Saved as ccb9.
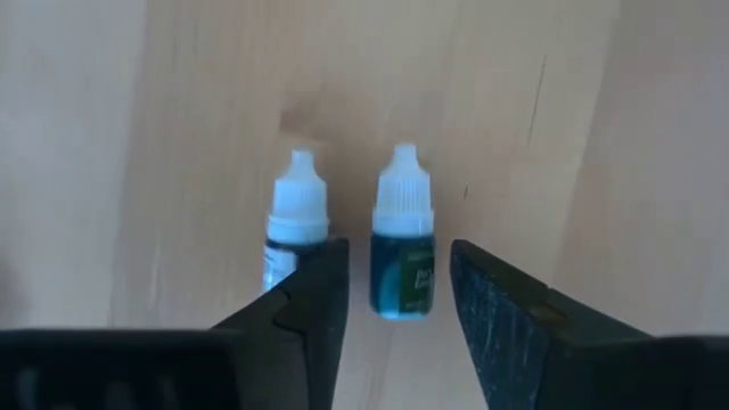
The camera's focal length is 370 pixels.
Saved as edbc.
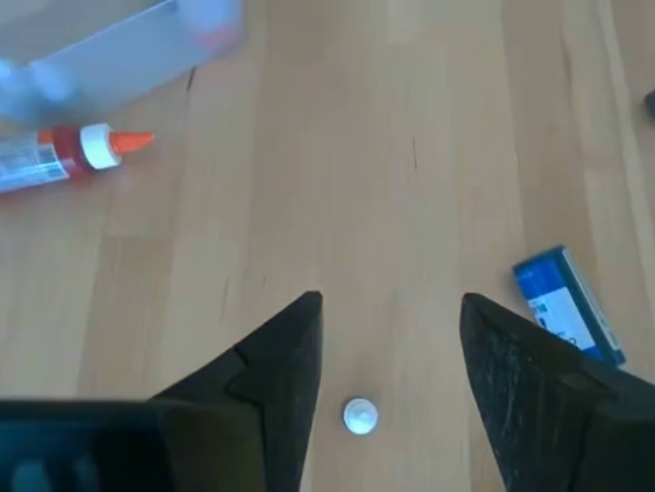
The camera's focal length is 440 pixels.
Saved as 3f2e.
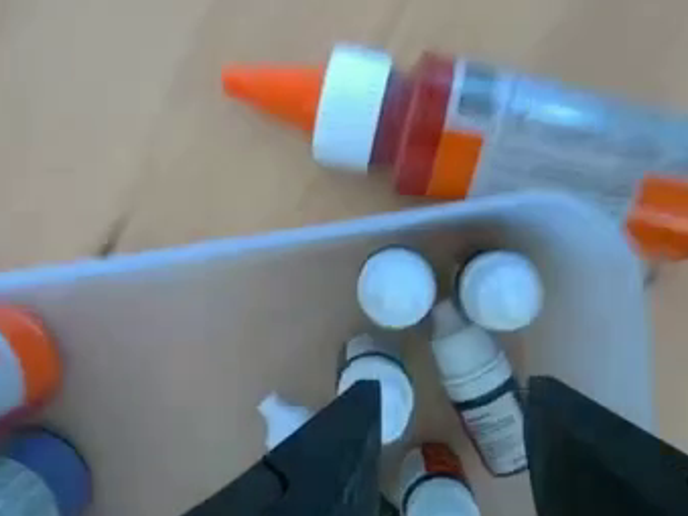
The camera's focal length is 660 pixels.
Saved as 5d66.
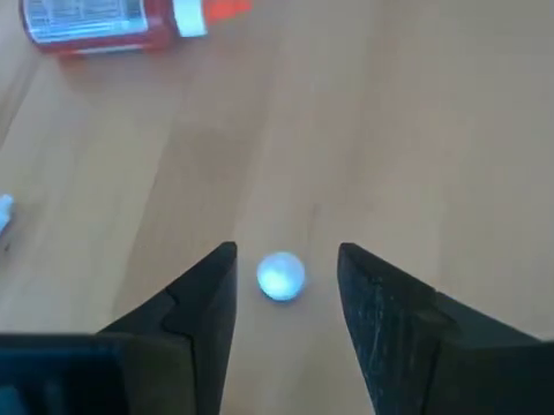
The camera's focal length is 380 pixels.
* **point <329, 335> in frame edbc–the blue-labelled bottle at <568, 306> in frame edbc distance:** 14.3 centimeters
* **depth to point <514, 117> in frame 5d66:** 19.5 centimeters
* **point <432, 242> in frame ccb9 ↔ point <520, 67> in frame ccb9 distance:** 6.1 centimeters
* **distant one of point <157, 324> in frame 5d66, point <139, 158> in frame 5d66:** point <139, 158> in frame 5d66
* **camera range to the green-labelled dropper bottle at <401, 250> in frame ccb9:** 10.0 centimeters
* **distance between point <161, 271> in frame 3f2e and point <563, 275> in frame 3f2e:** 11.0 centimeters
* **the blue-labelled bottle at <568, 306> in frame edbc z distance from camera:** 25.1 centimeters
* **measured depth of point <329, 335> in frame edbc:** 27.9 centimeters
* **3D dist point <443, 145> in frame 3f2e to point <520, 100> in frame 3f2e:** 2.0 centimeters
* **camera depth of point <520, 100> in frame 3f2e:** 14.7 centimeters
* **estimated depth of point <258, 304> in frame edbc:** 28.4 centimeters
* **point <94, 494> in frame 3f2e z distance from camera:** 19.0 centimeters
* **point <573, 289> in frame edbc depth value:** 25.3 centimeters
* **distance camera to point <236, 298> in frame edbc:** 28.5 centimeters
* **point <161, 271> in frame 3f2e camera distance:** 18.5 centimeters
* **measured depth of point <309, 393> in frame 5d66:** 15.6 centimeters
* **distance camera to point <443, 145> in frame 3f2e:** 14.8 centimeters
